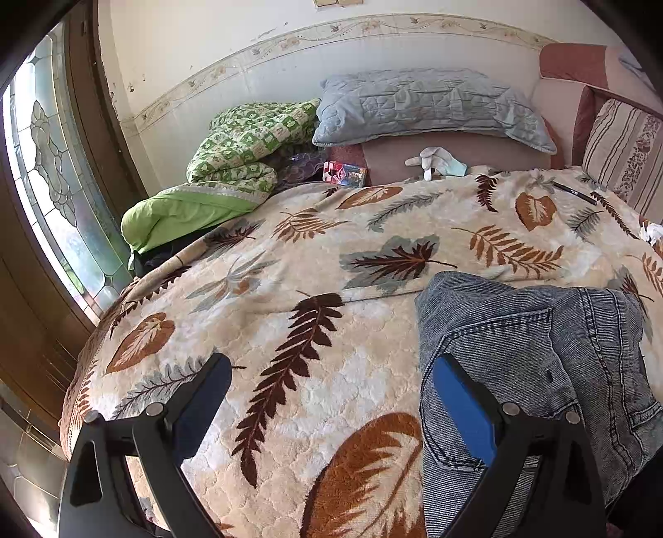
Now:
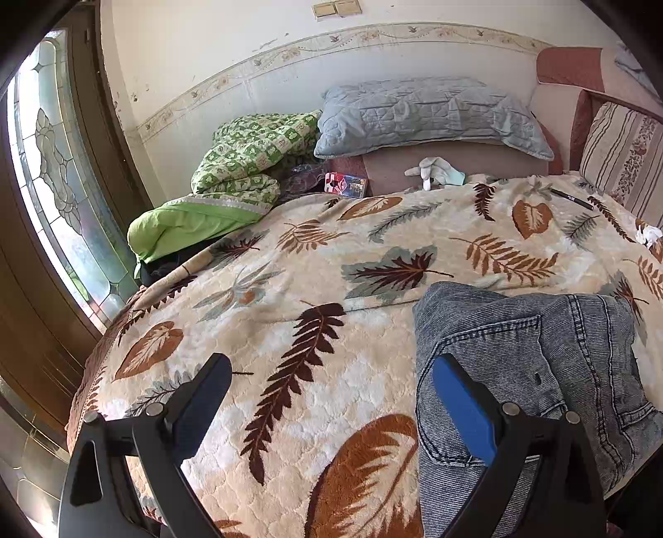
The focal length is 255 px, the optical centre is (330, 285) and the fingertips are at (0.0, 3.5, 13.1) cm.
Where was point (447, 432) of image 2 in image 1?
[454, 433]
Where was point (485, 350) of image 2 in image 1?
[494, 344]
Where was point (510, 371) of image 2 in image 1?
[521, 368]
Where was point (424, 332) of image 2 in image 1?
[428, 324]
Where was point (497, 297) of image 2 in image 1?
[504, 289]
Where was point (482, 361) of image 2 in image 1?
[491, 356]
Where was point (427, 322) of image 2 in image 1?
[432, 314]
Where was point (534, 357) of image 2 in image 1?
[545, 352]
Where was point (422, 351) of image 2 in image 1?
[426, 344]
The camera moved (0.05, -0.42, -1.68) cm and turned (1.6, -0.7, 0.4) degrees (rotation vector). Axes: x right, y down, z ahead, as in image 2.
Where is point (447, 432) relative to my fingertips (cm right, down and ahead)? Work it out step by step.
In image 1: (454, 433)
Lens distortion: too large to triangulate
Estimated depth ≈ 13.8 cm
Right of the camera ≈ 7.9 cm
Down from the camera ≈ 10.0 cm
Offset = (right, down, depth) − fingertips = (7.9, 10.0, 13.8) − (0.0, 3.5, 13.1) = (7.9, 6.5, 0.7) cm
Between the fingers? no
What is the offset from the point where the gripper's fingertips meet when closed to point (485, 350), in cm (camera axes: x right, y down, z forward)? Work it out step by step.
In image 1: (494, 344)
Lens distortion: too large to triangulate
Estimated depth ≈ 16.7 cm
Right of the camera ≈ 12.0 cm
Down from the camera ≈ 5.1 cm
Offset = (right, down, depth) − fingertips = (12.0, 5.1, 16.7) − (0.0, 3.5, 13.1) = (12.0, 1.6, 3.6) cm
Between the fingers? no
